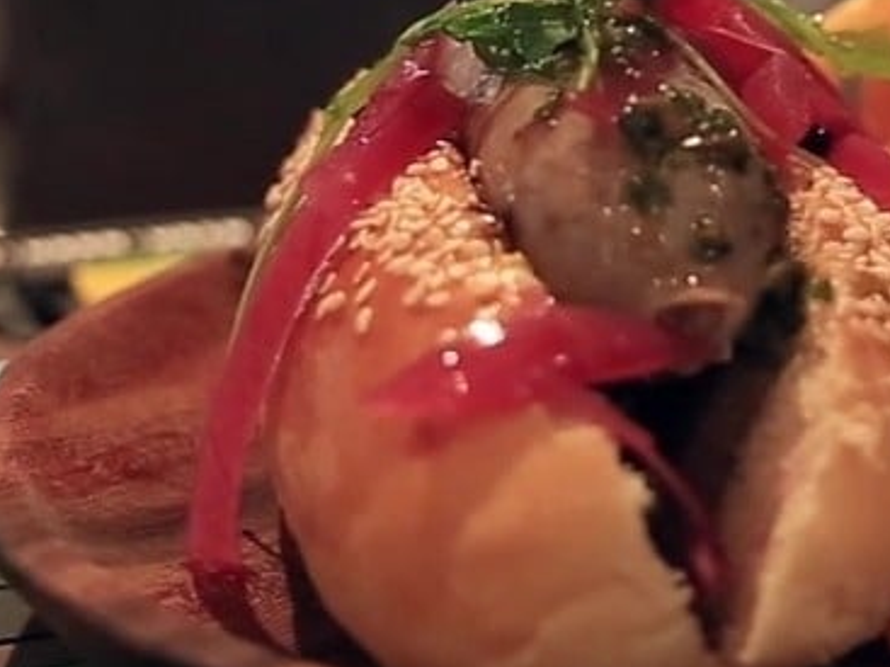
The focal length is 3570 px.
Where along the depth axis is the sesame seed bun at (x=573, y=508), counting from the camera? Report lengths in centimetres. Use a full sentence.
The camera is separated from the sesame seed bun at (x=573, y=508) by 37.9 centimetres.

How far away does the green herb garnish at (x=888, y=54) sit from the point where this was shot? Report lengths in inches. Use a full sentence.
The green herb garnish at (x=888, y=54) lies at roughly 19.6 inches from the camera.

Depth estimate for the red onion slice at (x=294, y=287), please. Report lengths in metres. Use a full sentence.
The distance between the lens and the red onion slice at (x=294, y=287) is 0.420 metres.

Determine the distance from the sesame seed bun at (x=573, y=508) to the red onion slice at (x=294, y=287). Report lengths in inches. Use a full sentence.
Going straight from the sesame seed bun at (x=573, y=508) to the red onion slice at (x=294, y=287) covers 2.3 inches.

